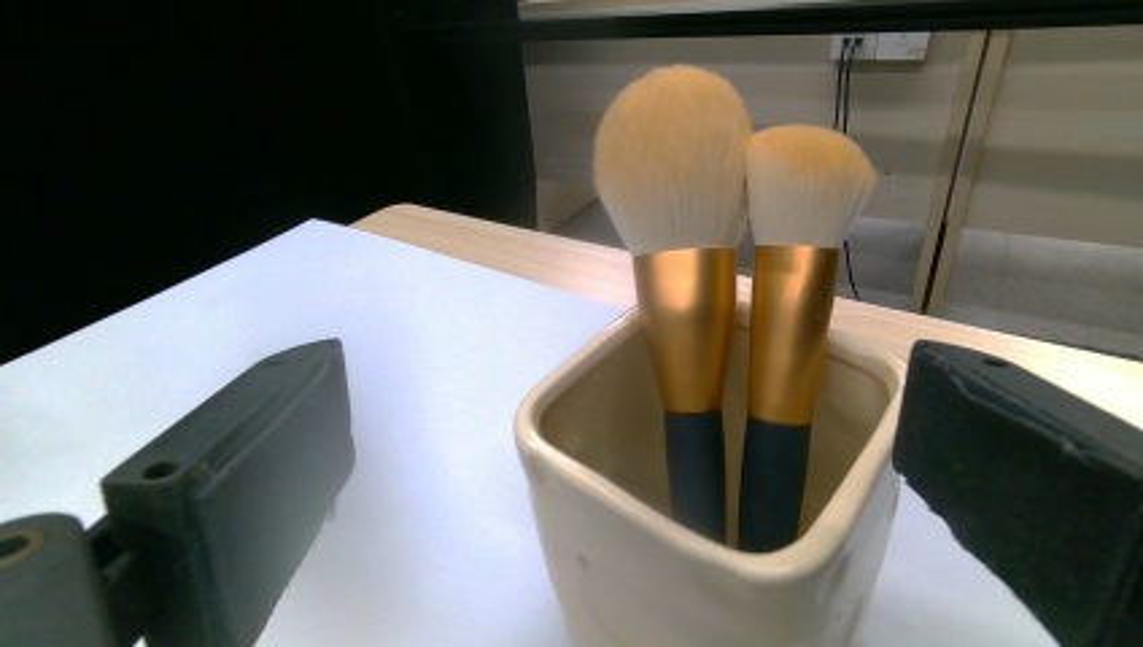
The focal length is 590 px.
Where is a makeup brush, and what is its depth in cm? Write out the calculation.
Pixel: (812, 179)
Endpoints: (804, 482), (812, 129)
Size in the image = √((812 - 804)² + (482 - 129)²) = 353 px
True size ≈ 9.1 cm
Depth = focal length × true size / size in the image = 590 × 9.1 / 353 = 15.2 cm
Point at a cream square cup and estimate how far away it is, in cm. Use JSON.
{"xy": [661, 589], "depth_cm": 12.6}
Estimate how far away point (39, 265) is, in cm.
94.8
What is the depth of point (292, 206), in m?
1.285
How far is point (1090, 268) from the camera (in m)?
1.176
